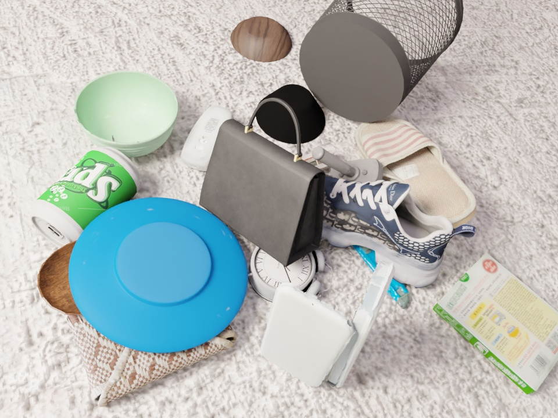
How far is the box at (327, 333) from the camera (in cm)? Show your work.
Edge pixels: (380, 257), (327, 382)
Physical size across the view ~ 16.1 cm
Apparent size = sqrt((380 - 327)**2 + (382 - 257)**2) = 136 px
Focal length ~ 530 px
Depth = focal length * physical size / apparent size = 530 * 16.1 / 136 = 62.7 cm
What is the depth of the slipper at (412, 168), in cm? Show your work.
Edge pixels: (363, 123), (471, 219)
Physical size across the view ~ 22.9 cm
Apparent size = sqrt((471 - 363)**2 + (219 - 123)**2) = 144 px
Depth = focal length * physical size / apparent size = 530 * 22.9 / 144 = 84.3 cm
